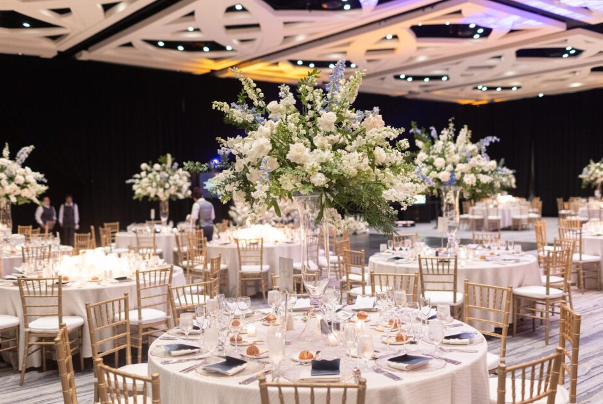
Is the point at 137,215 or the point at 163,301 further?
the point at 137,215

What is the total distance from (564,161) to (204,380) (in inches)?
904

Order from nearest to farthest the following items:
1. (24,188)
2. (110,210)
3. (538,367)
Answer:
(538,367), (24,188), (110,210)

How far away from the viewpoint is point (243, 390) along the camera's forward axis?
2.45m

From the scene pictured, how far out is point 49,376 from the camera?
5101mm

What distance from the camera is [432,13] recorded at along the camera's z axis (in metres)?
10.3

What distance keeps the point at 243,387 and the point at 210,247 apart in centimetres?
624

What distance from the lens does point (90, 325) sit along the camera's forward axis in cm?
341

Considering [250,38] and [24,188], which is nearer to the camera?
[24,188]

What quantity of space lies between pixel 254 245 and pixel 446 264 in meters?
3.35

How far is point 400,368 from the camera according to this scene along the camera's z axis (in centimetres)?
259

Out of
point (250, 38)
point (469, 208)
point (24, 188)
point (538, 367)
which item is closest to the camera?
point (538, 367)

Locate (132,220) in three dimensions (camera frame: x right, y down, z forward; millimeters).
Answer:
(-4599, 503, 14764)

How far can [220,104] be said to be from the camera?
10.4ft

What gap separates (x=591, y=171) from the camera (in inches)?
705

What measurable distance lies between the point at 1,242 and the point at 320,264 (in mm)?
6680

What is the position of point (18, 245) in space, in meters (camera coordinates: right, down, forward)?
(-4.34, 0.66, 8.32)

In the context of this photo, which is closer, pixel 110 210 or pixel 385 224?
pixel 385 224

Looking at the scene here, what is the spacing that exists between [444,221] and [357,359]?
12.1 ft

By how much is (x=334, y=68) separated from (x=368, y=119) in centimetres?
36

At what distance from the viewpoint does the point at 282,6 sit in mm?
10489

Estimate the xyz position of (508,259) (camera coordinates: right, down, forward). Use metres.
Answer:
(2.37, 0.66, 6.19)

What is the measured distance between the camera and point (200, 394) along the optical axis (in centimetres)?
254
